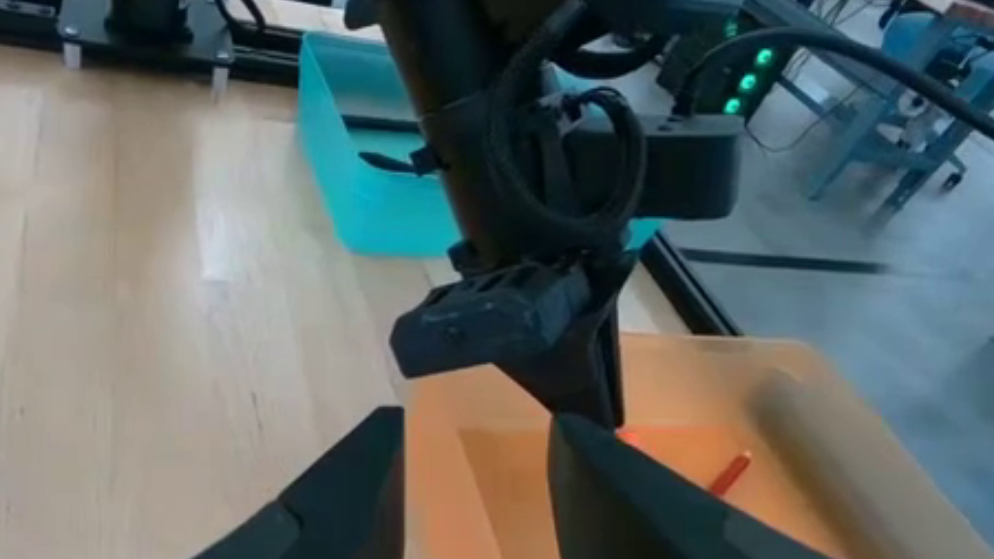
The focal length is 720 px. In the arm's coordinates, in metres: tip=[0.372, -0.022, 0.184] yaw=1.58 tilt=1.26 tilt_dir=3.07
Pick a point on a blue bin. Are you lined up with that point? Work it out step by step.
Blue bin: pixel (387, 206)
Where the gripper would land if lowered vertically: below the picture
Error right in the picture: about 0.011 m
Error up in the picture: about 0.317 m
Picture right, in the arm's axes = (cos(yaw), sin(yaw)) = (cos(1.58), sin(1.58)) = (-0.009, 1.000)
Picture up, in the arm's axes = (-sin(yaw), cos(yaw)) = (-1.000, -0.009)
Move = error right * picture right + error up * picture up = 0.011 * (-0.009, 1.000) + 0.317 * (-1.000, -0.009) = (-0.317, 0.008) m
Target = tip + move = (0.372, -0.022) + (-0.317, 0.008) = (0.055, -0.014) m
Length of the move = sqrt((-0.317)^2 + 0.008^2) = 0.317 m
Lined up (within 0.02 m)? 0.317 >= 0.02, so no
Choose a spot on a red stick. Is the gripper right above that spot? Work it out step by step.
Red stick: pixel (730, 478)
Where the gripper would land if lowered vertically: below the picture
Error right in the picture: about 0.228 m
Error up in the picture: about 0.191 m
Picture right, in the arm's axes = (cos(yaw), sin(yaw)) = (cos(1.58), sin(1.58)) = (-0.009, 1.000)
Picture up, in the arm's axes = (-sin(yaw), cos(yaw)) = (-1.000, -0.009)
Move = error right * picture right + error up * picture up = 0.228 * (-0.009, 1.000) + 0.191 * (-1.000, -0.009) = (-0.193, 0.226) m
Target = tip + move = (0.372, -0.022) + (-0.193, 0.226) = (0.179, 0.204) m
Length of the move = sqrt((-0.193)^2 + 0.226^2) = 0.297 m
Lined up (within 0.02 m)? 0.297 >= 0.02, so no
